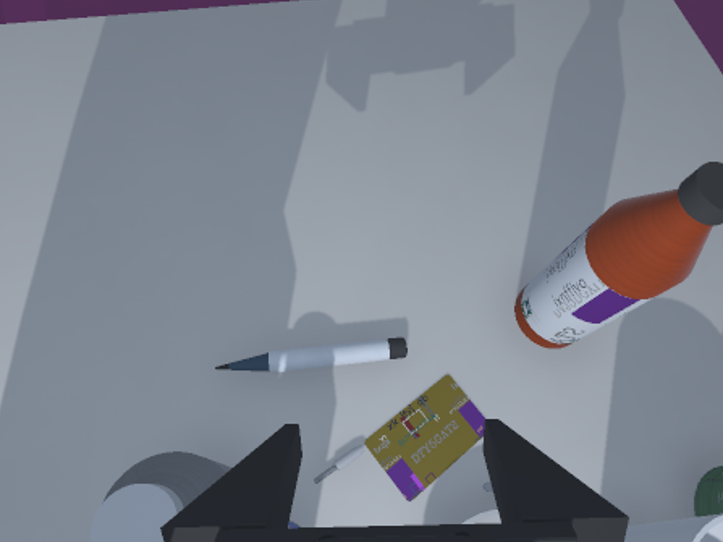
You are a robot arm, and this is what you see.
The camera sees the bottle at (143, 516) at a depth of 0.18 meters.
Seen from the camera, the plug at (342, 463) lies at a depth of 0.33 meters.
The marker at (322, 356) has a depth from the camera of 0.36 meters.
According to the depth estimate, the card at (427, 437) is 0.35 meters from the camera.
